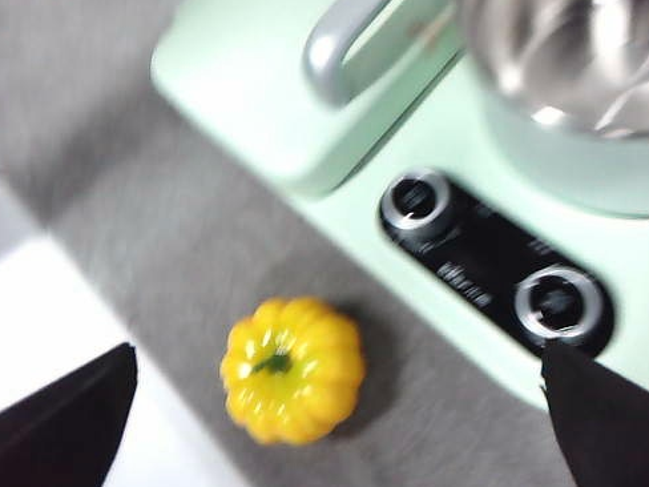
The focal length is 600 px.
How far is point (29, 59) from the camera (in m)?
0.583
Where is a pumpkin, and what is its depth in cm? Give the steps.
Pixel: (291, 370)
Endpoints: (220, 371), (365, 371)
Size in the image = 365 - 220 = 145 px
Actual size ≈ 8.0 cm
Depth = focal length · actual size / size in the image = 600 · 8.0 / 145 = 33.1 cm
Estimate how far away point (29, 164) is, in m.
0.527
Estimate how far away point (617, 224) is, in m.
0.288
